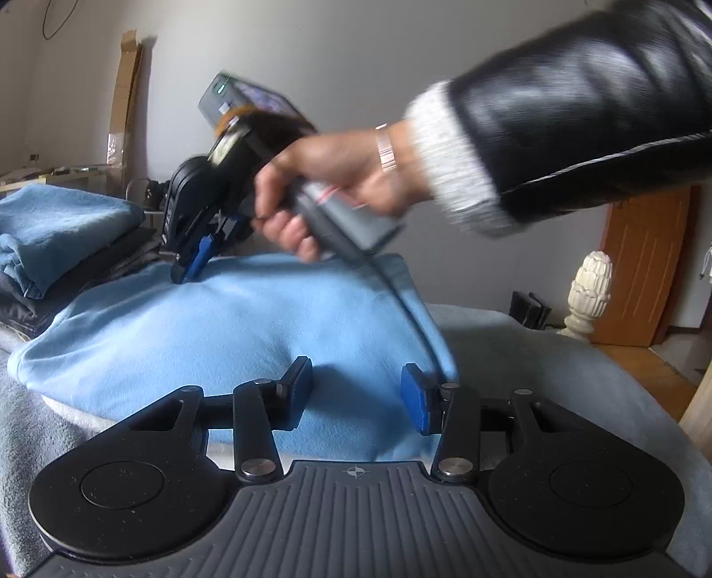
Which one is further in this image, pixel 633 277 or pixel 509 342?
pixel 633 277

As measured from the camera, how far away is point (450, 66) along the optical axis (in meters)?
1.16

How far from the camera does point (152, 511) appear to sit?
42 mm

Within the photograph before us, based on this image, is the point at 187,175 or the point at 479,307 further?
the point at 479,307

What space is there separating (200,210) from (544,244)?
174.8 centimetres

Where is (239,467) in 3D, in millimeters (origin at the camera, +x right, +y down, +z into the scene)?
(-25, 37, 61)

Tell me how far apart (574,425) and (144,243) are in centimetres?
44.9

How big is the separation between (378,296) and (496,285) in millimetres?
1553

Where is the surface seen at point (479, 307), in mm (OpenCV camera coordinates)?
(639, 69, 1656)

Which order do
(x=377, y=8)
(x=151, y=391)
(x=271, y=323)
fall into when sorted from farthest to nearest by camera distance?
(x=377, y=8), (x=271, y=323), (x=151, y=391)

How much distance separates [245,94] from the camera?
22.3 centimetres

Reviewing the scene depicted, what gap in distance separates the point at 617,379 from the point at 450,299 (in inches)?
50.59

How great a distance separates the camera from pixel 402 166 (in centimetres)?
19.3

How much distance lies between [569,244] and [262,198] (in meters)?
1.86

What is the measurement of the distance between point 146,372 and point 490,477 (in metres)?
0.18

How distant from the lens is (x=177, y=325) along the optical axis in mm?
200

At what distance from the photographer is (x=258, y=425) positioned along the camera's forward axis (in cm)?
7.6

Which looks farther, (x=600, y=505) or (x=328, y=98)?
(x=328, y=98)

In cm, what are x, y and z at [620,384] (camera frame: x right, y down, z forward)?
(36.1, 12.5, 33.7)

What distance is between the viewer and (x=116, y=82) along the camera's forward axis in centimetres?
96.5

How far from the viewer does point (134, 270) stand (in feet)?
1.00

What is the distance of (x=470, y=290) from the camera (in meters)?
1.62

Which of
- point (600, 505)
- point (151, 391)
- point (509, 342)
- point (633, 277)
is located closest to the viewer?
point (600, 505)
